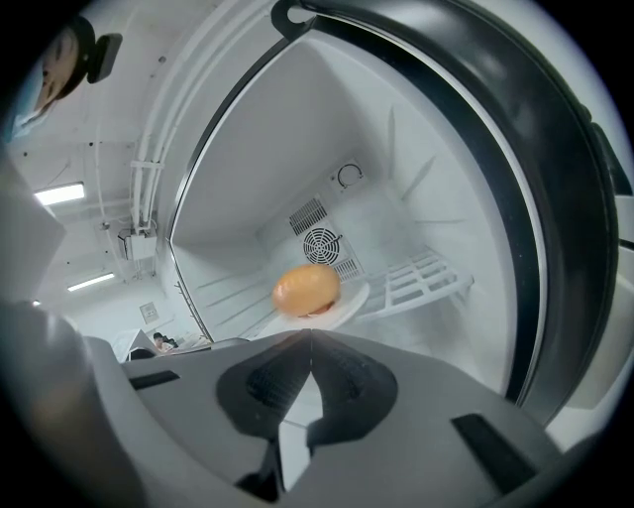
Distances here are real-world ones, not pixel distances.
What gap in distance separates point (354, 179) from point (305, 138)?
118 mm

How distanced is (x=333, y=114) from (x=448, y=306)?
321 mm

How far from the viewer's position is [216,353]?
0.061 m

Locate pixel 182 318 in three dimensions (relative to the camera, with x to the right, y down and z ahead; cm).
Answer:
(-235.7, 115.4, 207.0)

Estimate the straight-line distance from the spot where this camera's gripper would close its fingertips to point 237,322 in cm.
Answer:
23.5

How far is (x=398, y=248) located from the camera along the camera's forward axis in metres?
0.248

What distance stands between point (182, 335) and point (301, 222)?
329.4cm

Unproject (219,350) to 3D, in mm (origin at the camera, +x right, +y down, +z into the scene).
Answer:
(-51, 52, 65)

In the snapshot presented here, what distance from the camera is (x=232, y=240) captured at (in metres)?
0.340

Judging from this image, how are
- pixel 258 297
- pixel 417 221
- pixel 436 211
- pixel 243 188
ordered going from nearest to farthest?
pixel 436 211
pixel 417 221
pixel 243 188
pixel 258 297

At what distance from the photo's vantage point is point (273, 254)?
378 millimetres

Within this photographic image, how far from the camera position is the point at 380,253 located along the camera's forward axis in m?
0.264

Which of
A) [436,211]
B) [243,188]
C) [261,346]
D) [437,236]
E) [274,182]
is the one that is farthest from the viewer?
[274,182]

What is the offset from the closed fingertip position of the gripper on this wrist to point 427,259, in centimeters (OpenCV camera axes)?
(15.3, -4.7, 6.0)

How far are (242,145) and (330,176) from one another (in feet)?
0.576

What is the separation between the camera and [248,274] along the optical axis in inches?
13.38

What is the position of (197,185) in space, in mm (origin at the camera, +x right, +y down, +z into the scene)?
(-153, -92, 159)

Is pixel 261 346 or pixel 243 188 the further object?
pixel 243 188

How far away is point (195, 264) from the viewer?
0.251m

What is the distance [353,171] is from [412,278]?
212 mm

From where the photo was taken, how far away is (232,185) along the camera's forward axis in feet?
0.643

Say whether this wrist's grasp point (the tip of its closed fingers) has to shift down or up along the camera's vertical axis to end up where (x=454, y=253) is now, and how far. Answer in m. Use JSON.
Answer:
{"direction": "up", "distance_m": 0.054}

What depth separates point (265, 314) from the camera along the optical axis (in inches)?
13.04

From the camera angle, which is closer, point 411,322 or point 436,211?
point 436,211

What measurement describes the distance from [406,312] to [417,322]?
1.34 inches

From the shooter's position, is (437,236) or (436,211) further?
(437,236)

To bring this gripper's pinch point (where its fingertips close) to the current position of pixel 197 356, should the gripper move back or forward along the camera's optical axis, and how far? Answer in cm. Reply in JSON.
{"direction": "back", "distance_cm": 5.2}
